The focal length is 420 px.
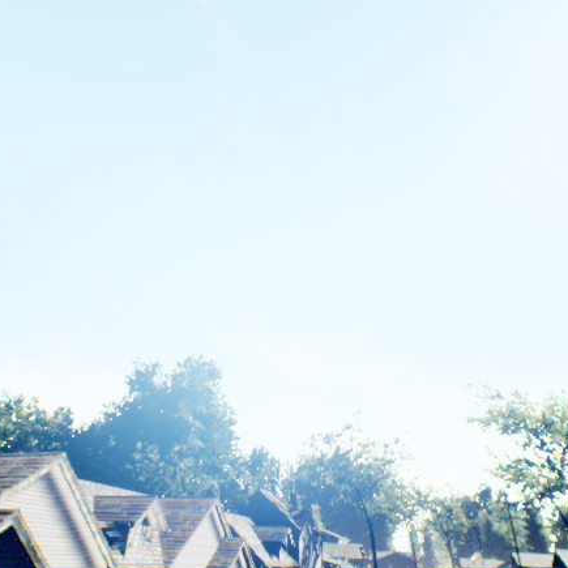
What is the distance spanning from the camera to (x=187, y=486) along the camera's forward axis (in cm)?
7188

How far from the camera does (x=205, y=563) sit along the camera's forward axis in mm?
27024

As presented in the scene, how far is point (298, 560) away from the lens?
1719 inches

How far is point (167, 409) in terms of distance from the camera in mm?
71996

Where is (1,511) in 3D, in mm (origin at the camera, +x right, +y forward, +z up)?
(-9914, 13952, -8108)

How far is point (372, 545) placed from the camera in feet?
186

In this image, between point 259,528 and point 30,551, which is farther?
point 259,528

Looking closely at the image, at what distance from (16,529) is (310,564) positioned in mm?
43842

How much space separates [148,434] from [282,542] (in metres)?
36.5

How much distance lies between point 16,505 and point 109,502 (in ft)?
28.5

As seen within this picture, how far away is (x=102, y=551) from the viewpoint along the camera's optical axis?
18627 millimetres

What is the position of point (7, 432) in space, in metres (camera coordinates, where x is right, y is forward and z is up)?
(-46.00, 66.97, -25.37)

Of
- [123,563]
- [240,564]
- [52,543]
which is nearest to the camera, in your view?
[52,543]

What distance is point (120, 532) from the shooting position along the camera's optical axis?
21.4 meters

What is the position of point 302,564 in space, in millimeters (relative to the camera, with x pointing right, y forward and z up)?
(2013, 44843, -32134)

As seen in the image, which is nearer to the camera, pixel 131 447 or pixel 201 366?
pixel 131 447

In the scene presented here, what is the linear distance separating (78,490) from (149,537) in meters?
7.27

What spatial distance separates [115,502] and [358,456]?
4195cm

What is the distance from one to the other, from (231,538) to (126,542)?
10910 millimetres

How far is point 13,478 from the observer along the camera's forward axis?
15761 mm

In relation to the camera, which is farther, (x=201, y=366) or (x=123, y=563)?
(x=201, y=366)

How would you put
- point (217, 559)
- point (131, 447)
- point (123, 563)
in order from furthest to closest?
point (131, 447) > point (217, 559) > point (123, 563)

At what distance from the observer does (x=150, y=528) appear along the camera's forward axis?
2309cm
